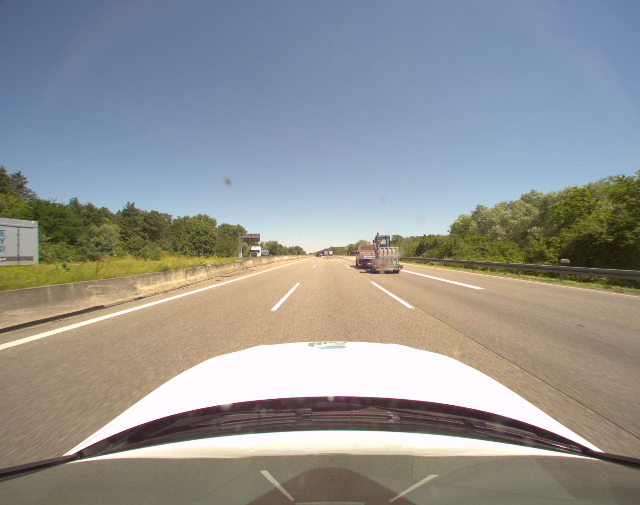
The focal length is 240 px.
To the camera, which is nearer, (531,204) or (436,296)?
(436,296)

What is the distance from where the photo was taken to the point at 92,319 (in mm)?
5575

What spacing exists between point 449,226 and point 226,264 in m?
30.9

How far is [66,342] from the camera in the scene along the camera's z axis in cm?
415

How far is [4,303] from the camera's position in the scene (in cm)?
507

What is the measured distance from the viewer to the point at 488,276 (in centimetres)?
1382

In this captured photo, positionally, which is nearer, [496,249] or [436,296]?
[436,296]

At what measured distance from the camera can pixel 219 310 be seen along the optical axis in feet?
21.0

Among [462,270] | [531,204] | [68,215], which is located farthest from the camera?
[531,204]

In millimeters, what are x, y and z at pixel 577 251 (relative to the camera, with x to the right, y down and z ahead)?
(13703, 41, 12963)

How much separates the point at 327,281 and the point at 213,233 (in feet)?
195

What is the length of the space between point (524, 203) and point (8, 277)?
199 feet

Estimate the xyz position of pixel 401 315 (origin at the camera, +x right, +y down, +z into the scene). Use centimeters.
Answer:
(180, 150, 560)

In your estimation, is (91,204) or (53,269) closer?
(53,269)

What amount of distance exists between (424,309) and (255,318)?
4239 millimetres

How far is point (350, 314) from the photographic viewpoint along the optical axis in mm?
5736

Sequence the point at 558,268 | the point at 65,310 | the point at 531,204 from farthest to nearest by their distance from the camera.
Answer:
the point at 531,204, the point at 558,268, the point at 65,310

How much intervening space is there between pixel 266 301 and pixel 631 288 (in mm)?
12768

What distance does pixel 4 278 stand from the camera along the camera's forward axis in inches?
213

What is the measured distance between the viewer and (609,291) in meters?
8.36

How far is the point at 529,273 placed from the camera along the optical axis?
1458cm

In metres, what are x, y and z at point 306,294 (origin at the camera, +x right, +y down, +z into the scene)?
(-0.68, 1.57, 8.76)

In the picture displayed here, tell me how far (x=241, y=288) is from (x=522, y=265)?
14.9 m
